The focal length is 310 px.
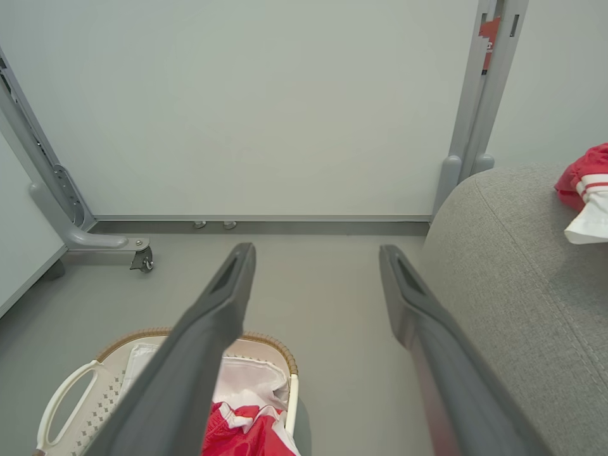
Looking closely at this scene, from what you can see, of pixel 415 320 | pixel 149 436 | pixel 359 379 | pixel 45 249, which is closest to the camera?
pixel 149 436

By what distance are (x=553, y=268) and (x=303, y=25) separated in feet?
1.79

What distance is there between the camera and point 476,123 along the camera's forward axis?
63.3 cm

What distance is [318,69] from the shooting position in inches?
23.58

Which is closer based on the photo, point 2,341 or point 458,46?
point 458,46

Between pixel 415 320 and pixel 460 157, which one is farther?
pixel 460 157

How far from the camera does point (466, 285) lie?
0.35 meters

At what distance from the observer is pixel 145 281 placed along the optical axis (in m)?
0.77

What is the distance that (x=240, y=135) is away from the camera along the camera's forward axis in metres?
0.69

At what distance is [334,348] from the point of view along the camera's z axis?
58.1 cm

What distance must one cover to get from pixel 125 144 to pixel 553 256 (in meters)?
0.83

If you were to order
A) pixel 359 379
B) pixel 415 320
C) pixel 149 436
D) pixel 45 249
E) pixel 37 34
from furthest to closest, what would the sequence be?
pixel 45 249
pixel 37 34
pixel 359 379
pixel 415 320
pixel 149 436

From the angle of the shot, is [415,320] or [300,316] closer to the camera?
[415,320]

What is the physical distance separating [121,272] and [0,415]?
35.7 cm

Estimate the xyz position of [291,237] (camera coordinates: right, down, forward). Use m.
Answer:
(-0.034, 0.027, 0.855)

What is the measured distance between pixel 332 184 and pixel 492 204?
0.42m

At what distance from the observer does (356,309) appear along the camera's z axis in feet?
2.13

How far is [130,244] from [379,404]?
0.66 meters

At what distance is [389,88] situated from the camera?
0.61 metres

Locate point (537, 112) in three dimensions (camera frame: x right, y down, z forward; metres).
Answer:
(0.466, -0.231, 0.603)

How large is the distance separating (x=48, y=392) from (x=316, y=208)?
2.157 feet

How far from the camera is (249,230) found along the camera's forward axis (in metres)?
0.90

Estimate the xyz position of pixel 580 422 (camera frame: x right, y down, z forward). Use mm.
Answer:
(185, 130, 197)
